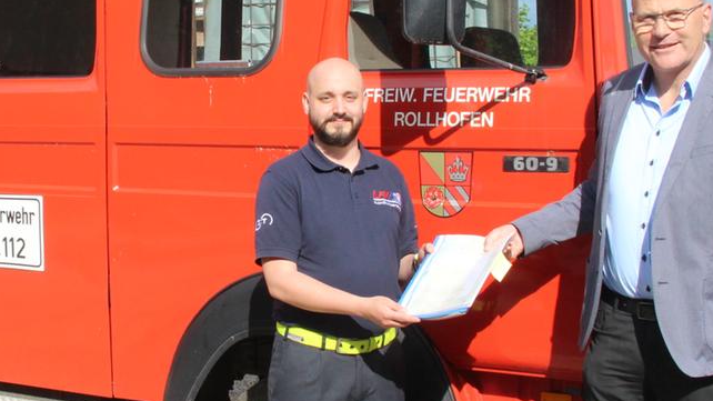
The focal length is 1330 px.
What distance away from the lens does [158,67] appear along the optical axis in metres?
4.95

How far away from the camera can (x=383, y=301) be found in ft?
12.5

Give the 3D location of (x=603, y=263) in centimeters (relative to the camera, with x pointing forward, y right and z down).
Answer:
(389, 69, 18)

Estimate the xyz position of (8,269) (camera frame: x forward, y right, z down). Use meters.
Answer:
(5.31, -1.42, 0.28)

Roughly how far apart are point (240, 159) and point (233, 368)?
0.79 metres

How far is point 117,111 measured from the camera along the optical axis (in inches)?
197

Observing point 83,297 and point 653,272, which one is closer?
point 653,272

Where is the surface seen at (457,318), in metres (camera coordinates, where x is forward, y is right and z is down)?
(4.41, 0.32, 0.38)

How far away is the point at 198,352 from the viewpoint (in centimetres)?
476

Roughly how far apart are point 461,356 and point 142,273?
4.21 feet

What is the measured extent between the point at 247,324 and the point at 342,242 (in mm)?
808

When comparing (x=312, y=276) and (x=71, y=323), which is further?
(x=71, y=323)

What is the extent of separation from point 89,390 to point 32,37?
4.77 feet

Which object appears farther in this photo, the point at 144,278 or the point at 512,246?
the point at 144,278

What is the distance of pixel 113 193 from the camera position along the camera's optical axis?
5016mm

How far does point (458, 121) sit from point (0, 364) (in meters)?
2.27

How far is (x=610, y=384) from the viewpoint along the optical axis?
3.89 metres

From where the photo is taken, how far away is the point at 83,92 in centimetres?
510

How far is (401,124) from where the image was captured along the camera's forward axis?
449cm

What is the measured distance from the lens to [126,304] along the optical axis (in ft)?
16.5

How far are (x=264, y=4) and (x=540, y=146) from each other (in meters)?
1.19
